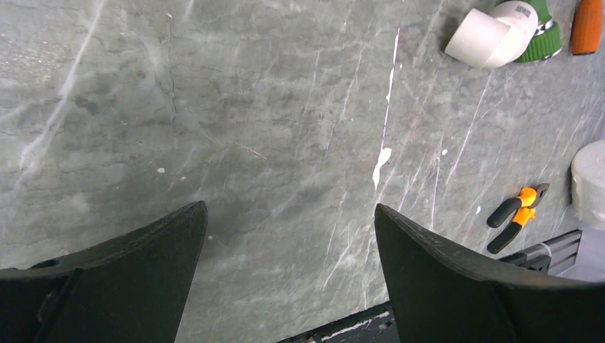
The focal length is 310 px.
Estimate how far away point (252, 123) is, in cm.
16.5
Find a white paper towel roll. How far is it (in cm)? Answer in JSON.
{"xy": [588, 160], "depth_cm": 47.7}
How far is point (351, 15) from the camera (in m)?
0.187
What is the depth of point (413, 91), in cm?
23.4
